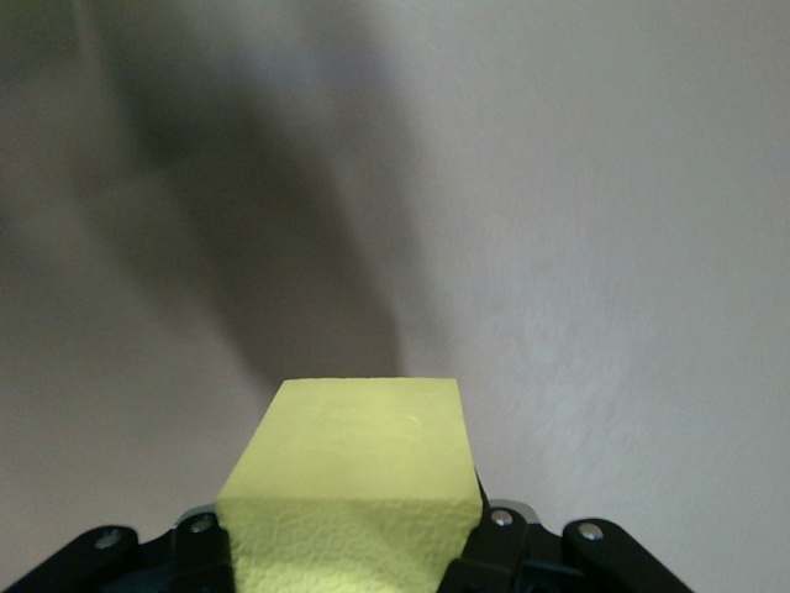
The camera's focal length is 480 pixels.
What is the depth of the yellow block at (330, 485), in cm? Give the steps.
True size ≈ 5.9 cm
Edges: (225, 485), (477, 485)
Apparent size = 477 - 225 = 252 px
Distance = focal length * true size / apparent size = 480 * 5.9 / 252 = 11.2 cm
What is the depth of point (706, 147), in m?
0.206
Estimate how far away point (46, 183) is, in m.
0.220
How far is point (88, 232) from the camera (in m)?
0.224
